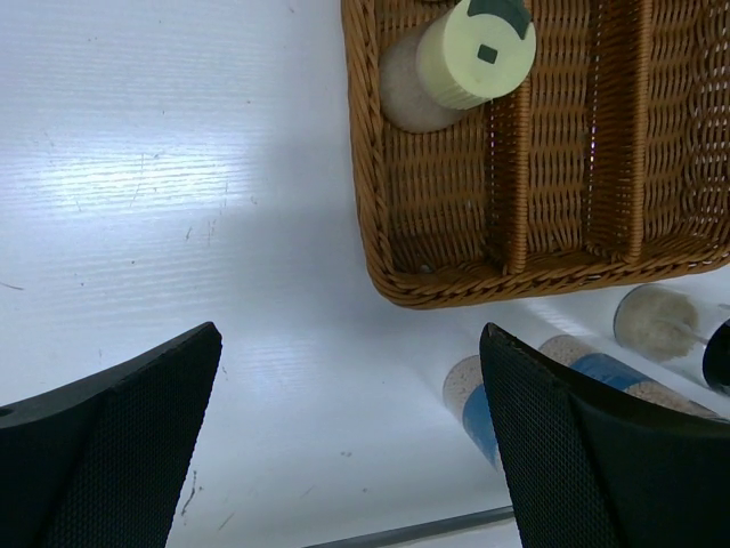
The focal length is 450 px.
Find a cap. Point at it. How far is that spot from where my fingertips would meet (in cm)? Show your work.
Where the fingertips would meet: at (346, 328), depth ≈ 14.9 cm
Cap: at (475, 56), depth ≈ 20.4 cm
Ahead = object depth - fingertip depth = 20.4 - 14.9 = 5.5 cm
Right of the fingertips ≈ 5.6 cm
Down from the fingertips ≈ -11.8 cm
Total distance = √(ahead² + right² + down²) = √(5.5² + 5.6² + (-11.8)²) = 14.2 cm
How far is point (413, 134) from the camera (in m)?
0.32
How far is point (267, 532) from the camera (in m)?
0.37
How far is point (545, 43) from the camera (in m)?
0.32
